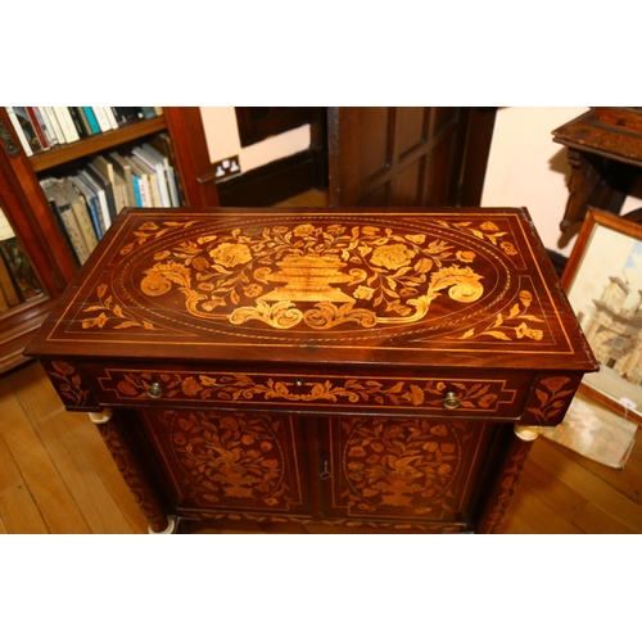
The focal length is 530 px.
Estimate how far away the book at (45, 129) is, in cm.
174.4
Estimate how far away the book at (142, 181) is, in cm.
203.6
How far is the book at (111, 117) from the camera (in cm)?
185.9
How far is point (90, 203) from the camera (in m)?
1.979
